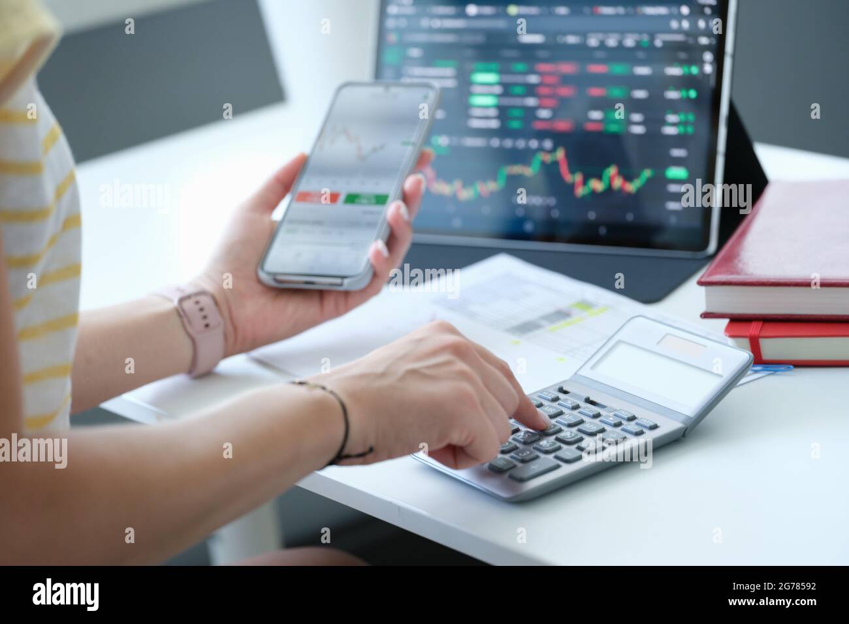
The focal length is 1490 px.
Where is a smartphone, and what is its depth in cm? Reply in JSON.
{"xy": [349, 185], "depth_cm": 93.7}
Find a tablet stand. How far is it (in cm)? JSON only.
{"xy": [608, 265], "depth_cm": 97.9}
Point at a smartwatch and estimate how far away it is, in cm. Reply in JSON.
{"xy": [200, 325], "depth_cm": 87.8}
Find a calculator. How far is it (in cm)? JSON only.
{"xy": [612, 410], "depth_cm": 77.4}
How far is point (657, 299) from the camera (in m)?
0.921
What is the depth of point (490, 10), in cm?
103.8
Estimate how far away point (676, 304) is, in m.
0.918
